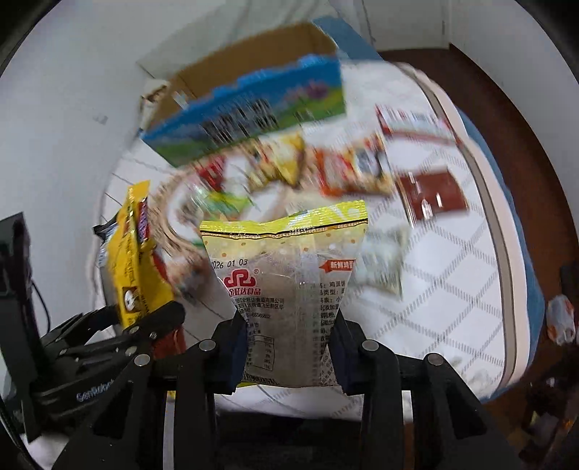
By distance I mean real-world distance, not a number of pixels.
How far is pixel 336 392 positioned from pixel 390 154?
30.7cm

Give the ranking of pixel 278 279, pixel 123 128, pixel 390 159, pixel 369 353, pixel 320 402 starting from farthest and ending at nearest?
pixel 123 128 > pixel 390 159 > pixel 320 402 > pixel 278 279 > pixel 369 353

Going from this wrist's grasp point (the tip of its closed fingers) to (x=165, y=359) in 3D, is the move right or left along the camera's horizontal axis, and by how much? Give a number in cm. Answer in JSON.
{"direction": "left", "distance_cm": 4.8}

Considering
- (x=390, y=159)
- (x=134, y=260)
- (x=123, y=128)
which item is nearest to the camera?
(x=134, y=260)

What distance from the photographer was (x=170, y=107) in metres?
0.367

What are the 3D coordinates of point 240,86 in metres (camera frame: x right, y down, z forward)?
(-0.063, -0.211, 0.242)

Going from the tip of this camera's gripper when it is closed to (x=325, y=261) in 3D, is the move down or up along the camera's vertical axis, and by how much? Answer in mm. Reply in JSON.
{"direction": "up", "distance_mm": 28}

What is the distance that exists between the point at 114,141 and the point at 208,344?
1513 mm

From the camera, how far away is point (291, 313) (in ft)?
0.318

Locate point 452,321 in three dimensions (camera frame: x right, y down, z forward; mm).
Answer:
(185, 88, 190)

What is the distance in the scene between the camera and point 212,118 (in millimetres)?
284

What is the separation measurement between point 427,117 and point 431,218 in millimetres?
181

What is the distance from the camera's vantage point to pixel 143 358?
0.206 ft

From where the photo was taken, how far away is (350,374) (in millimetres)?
64

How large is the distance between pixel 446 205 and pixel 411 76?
30.8 cm

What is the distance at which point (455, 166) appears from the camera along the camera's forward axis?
0.228m

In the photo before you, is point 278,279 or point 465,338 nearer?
point 278,279

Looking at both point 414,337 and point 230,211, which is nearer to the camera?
point 414,337

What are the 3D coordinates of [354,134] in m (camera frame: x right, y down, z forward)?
(0.100, -0.161, 0.294)

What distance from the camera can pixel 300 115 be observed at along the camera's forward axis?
0.989ft

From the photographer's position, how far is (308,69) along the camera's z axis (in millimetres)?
228

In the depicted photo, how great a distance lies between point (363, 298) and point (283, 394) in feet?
0.521

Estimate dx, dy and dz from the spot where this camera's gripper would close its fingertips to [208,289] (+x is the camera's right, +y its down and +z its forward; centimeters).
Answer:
(-11.3, 3.0, 17.1)

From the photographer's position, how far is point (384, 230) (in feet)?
0.758

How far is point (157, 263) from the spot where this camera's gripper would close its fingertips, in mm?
97

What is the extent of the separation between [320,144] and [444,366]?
1.051ft

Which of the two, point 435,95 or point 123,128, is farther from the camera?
point 123,128
